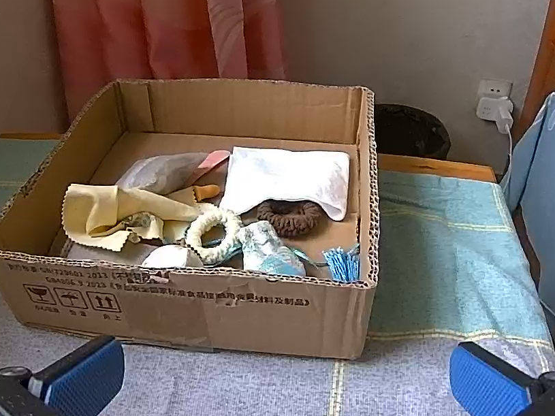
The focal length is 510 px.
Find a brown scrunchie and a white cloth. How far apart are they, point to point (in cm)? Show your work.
Brown scrunchie: at (292, 217), depth ≈ 37.8 cm
White cloth: at (262, 174), depth ≈ 43.4 cm
Offset across the image ≈ 4.6 cm
Depth offset = 43.4 - 37.8 = 5.6 cm
Straight-line distance = sqrt(offset across the image^2 + depth offset^2) = sqrt(4.6^2 + 5.6^2) = 7.2 cm
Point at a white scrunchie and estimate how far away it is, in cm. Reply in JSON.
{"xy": [212, 214], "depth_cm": 37.6}
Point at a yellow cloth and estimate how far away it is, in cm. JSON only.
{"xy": [107, 217], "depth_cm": 35.1}
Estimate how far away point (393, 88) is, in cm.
116.9
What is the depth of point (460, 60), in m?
1.107
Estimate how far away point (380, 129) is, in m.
1.181
